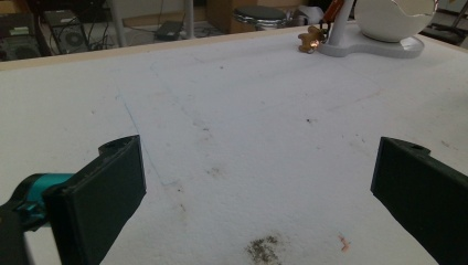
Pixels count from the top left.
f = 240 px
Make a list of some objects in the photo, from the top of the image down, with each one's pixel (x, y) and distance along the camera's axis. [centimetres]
- black round stool: [261, 17]; 125.6 cm
- white bowl: [382, 20]; 43.2 cm
- black computer tower: [67, 31]; 133.5 cm
- black computer tower: [19, 33]; 111.9 cm
- grey plastic stand: [346, 38]; 46.6 cm
- small brown toy: [310, 40]; 42.4 cm

